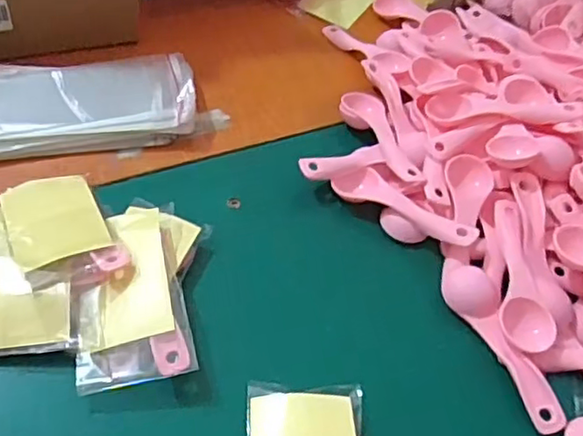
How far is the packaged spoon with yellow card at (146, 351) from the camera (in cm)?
39.6
